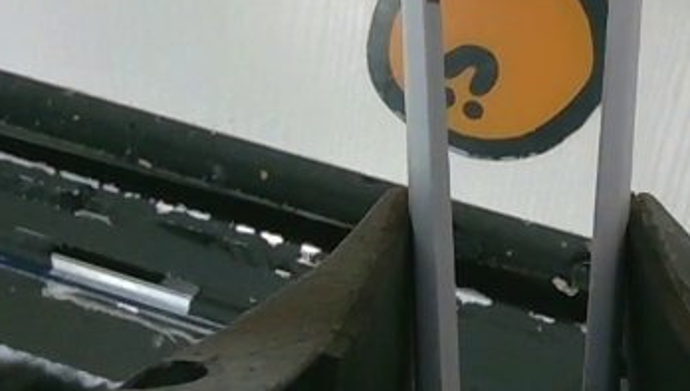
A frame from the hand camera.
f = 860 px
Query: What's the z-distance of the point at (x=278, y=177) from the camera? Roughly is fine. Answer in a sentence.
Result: That's 0.37 m.
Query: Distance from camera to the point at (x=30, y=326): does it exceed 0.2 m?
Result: Yes.
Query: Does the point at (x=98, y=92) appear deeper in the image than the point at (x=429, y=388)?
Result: Yes.
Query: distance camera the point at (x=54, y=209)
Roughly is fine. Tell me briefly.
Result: 0.42 m, roughly.
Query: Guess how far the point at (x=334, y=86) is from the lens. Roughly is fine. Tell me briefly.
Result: Looks like 0.33 m.
